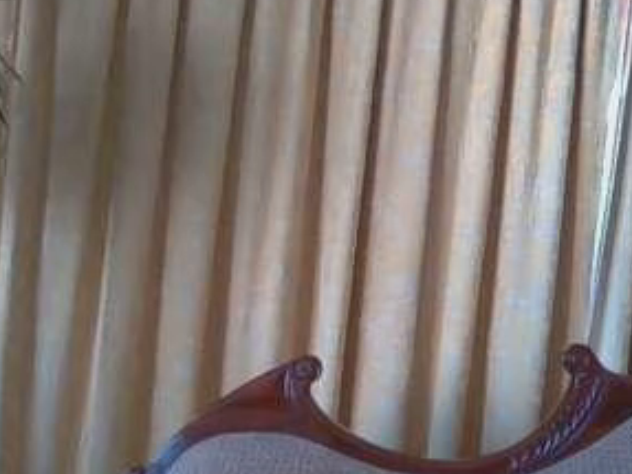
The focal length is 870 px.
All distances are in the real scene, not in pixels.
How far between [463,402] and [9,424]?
120.0cm

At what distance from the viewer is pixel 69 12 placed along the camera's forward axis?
2387mm

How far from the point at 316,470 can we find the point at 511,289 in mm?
863

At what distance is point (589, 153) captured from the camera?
227.5 centimetres

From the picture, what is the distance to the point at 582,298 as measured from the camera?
2252 millimetres

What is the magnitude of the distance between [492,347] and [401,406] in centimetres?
28.8

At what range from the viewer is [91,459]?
7.673ft

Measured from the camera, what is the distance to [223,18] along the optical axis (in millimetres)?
2370

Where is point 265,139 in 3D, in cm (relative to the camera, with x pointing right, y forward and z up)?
(-13.0, 234.4, 25.1)

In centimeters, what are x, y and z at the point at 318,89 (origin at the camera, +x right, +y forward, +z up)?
(0.9, 234.2, 38.4)

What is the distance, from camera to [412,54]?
2326 mm

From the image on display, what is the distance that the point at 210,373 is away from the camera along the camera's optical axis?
2326 millimetres

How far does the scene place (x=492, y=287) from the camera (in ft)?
7.47

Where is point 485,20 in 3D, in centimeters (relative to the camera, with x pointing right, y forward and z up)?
(45.0, 232.7, 56.6)

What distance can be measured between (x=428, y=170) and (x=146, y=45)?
2.652ft

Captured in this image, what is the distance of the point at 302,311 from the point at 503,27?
0.92m

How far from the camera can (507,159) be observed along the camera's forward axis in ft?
7.52

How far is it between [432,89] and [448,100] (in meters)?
0.05
